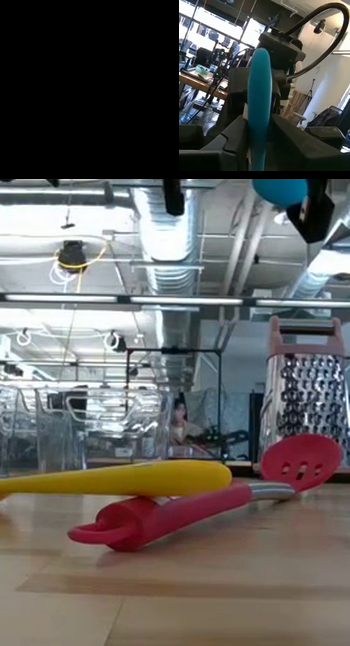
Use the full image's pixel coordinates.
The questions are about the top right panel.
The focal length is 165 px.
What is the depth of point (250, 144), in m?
0.09
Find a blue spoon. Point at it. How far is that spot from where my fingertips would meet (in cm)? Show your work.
Where the fingertips would meet: pixel (260, 121), depth ≈ 11.0 cm
Blue spoon: pixel (259, 96), depth ≈ 8.5 cm
Forward = object depth - fingertip depth = 8.5 - 11.0 = -2.5 cm
Right of the fingertips ≈ -0.3 cm
Down from the fingertips ≈ -1.7 cm
Distance = √(forward² + right² + down²) = √((-2.5)² + (-0.3)² + (-1.7)²) = 3.0 cm
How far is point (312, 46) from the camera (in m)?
4.34
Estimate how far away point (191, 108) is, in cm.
264.6
